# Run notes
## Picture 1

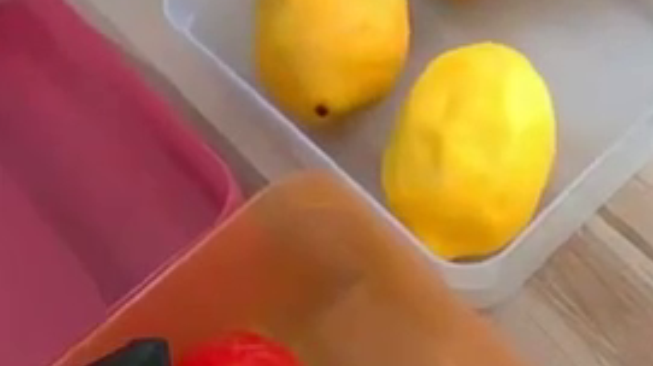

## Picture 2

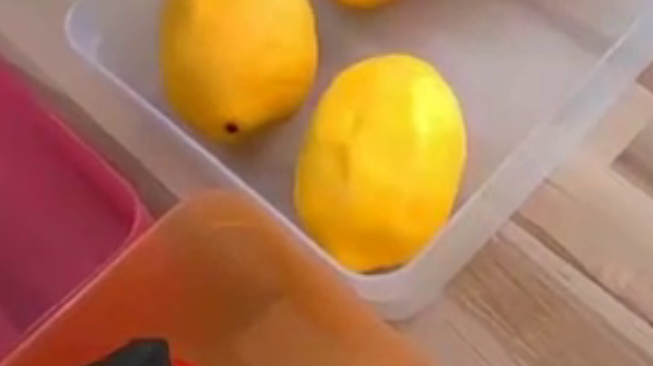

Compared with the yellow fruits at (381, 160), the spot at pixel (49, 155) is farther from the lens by 101 mm.
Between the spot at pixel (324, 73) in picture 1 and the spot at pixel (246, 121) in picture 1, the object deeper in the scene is the spot at pixel (246, 121) in picture 1.
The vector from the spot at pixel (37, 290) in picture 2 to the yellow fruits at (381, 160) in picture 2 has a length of 169 mm.
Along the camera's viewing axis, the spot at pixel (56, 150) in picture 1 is 392 mm out.
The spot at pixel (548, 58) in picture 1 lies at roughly 357 mm from the camera.
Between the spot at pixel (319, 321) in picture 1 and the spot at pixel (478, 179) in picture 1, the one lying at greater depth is the spot at pixel (319, 321) in picture 1.
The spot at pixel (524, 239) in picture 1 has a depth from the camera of 270 mm.
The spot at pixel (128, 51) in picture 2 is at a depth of 356 mm.
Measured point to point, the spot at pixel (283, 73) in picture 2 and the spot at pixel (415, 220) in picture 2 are 86 mm apart.
